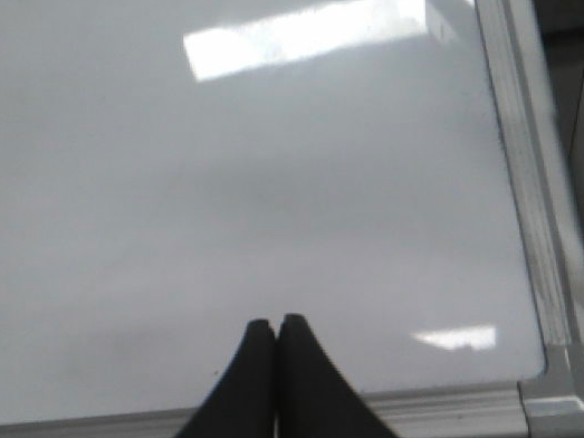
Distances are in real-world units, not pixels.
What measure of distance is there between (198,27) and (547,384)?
19.6 centimetres

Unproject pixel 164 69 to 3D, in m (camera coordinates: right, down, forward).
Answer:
(-0.055, -0.064, 0.235)

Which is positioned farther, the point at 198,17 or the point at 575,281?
the point at 198,17

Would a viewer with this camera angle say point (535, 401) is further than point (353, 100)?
No

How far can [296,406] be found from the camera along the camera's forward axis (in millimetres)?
80

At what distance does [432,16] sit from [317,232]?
10.1 centimetres

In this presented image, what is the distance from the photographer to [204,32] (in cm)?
23.5

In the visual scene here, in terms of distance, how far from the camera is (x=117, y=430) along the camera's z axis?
0.211m

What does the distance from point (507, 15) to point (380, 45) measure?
0.165 ft

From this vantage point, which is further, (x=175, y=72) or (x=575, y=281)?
(x=175, y=72)

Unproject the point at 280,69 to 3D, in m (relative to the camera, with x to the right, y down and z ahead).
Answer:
(-0.005, -0.063, 0.230)

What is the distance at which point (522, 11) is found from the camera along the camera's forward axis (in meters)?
0.218

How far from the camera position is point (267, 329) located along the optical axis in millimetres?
106

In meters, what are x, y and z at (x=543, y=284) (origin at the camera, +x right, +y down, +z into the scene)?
(0.091, 0.024, 0.202)

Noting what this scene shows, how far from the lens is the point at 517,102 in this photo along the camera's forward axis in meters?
0.211

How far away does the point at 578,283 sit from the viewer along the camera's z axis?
20.0 cm

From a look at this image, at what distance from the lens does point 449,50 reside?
222 millimetres

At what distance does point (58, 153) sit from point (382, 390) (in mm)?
165

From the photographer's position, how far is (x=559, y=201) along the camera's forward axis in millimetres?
203

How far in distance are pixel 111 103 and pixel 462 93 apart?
5.79 inches

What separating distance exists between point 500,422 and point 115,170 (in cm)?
17.7
